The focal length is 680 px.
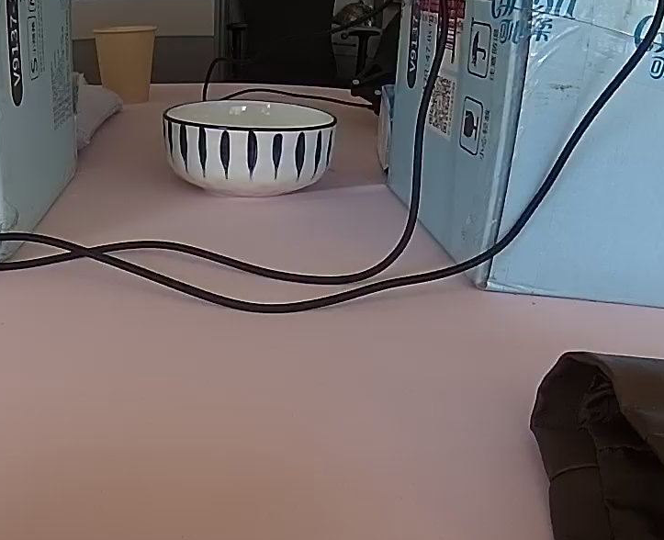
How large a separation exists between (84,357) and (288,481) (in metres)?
0.100

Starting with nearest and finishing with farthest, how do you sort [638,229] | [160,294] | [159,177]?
[160,294] → [638,229] → [159,177]

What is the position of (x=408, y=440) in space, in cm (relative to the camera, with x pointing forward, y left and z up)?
(21.9, -2.5, -5.4)

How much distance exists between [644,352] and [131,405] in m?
0.236

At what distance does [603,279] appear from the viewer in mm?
349

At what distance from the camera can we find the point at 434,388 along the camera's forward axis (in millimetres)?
252

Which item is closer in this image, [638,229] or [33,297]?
[33,297]

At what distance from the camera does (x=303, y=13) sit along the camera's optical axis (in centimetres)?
310.7

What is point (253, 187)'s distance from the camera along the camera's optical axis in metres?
0.427

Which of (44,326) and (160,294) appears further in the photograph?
(160,294)

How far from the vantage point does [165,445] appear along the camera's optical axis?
202 mm

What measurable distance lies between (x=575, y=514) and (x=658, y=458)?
32mm

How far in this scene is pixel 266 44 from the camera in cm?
301.2

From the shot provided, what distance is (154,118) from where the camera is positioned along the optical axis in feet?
2.224

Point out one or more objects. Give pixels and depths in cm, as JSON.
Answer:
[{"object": "bench", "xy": [193, 461], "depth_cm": 19.7}]

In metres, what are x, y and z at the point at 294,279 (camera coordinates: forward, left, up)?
(0.323, 0.017, -0.005)

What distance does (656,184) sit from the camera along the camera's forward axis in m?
0.328

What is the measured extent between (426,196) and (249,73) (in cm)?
268.8
